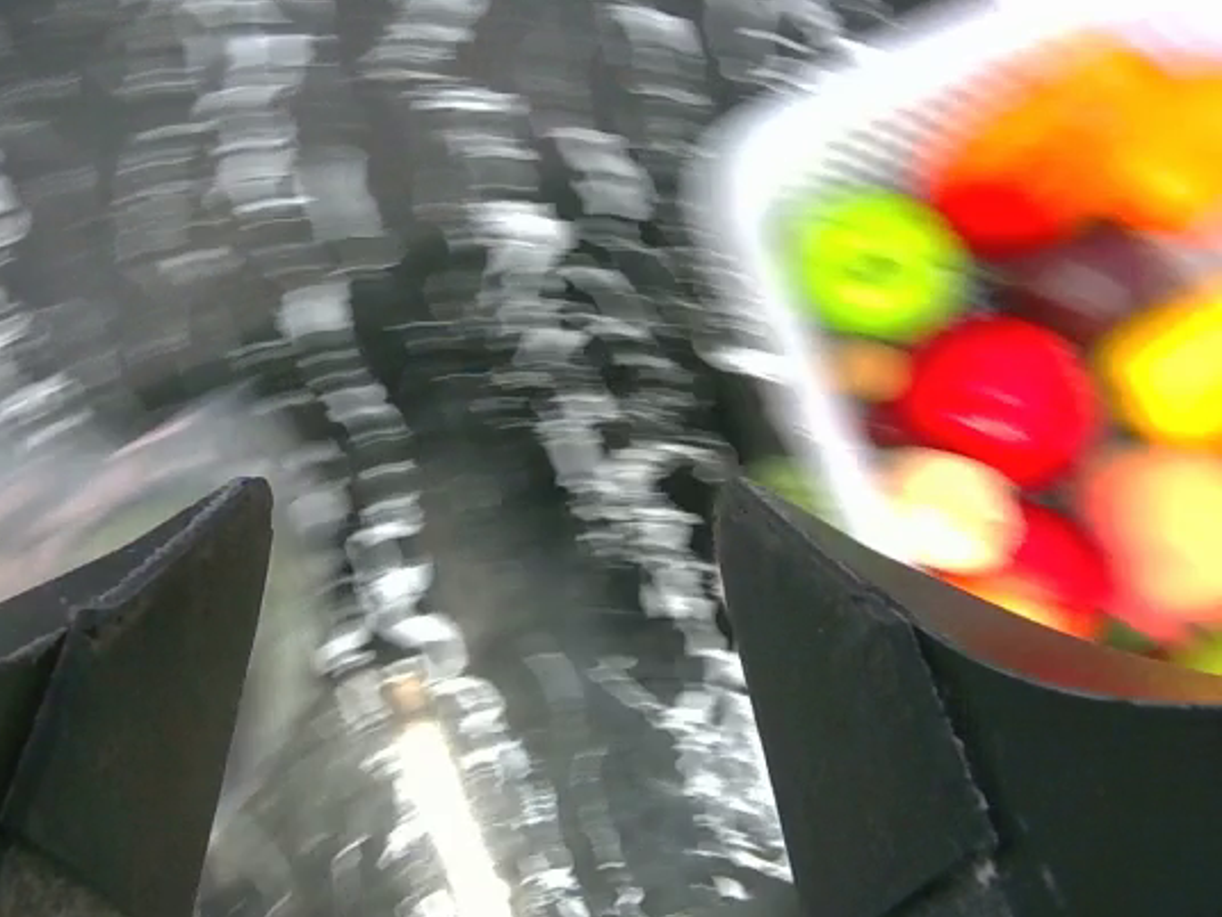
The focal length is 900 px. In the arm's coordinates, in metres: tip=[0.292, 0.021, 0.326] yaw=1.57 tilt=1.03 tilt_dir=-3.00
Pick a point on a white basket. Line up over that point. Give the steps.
White basket: at (890, 96)
Spot straight below the gripper: (642, 511)
Offset right in the image ~ 0.112 m
Offset up in the image ~ 0.161 m
Image right, in the arm's axes = (cos(yaw), sin(yaw)) = (cos(1.57), sin(1.57)) = (0.001, 1.000)
Image up, in the arm's axes = (-sin(yaw), cos(yaw)) = (-1.000, 0.001)
Move = offset right * image right + offset up * image up = 0.112 * (0.001, 1.000) + 0.161 * (-1.000, 0.001) = (-0.161, 0.112) m
Goal = tip + move = (0.292, 0.021) + (-0.161, 0.112) = (0.131, 0.133) m
Length of the move = sqrt((-0.161)**2 + 0.112**2) = 0.196 m
Already lined up (within 0.02 m)? 0.196 >= 0.02, so no
